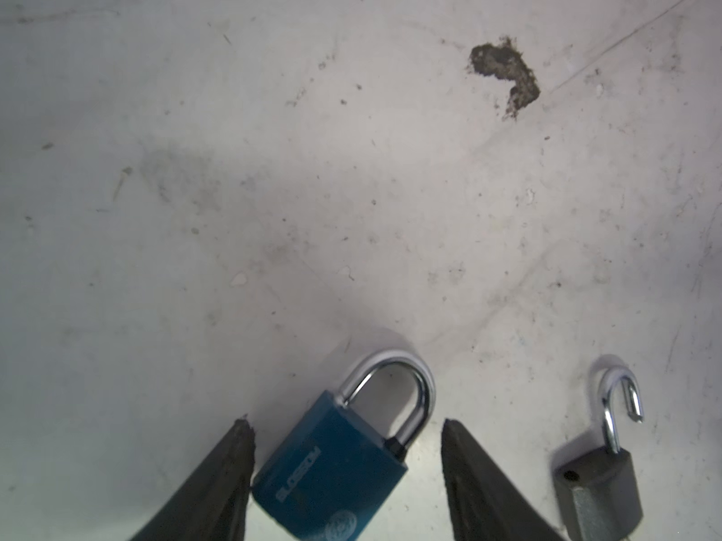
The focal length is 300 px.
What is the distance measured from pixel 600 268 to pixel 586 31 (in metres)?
0.092

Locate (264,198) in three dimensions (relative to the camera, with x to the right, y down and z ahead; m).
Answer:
(-0.031, -0.022, 0.097)

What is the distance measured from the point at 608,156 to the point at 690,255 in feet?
0.211

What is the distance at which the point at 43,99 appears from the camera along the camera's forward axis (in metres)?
0.080

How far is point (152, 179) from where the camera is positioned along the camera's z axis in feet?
0.289

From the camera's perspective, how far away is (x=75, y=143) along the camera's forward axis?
0.271ft

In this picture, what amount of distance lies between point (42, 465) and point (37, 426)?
1.1 cm

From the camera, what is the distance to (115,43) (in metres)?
0.084

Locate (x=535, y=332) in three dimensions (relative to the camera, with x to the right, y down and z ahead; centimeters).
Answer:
(7.1, 2.4, 12.7)

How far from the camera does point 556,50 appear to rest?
12.3cm

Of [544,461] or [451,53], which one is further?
[544,461]

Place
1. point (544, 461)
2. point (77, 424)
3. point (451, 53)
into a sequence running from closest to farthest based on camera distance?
point (77, 424) < point (451, 53) < point (544, 461)

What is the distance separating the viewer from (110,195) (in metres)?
0.085

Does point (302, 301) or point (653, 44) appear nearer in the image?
point (302, 301)

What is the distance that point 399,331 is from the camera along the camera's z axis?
111mm

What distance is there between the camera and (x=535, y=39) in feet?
0.394

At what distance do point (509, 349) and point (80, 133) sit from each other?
158mm
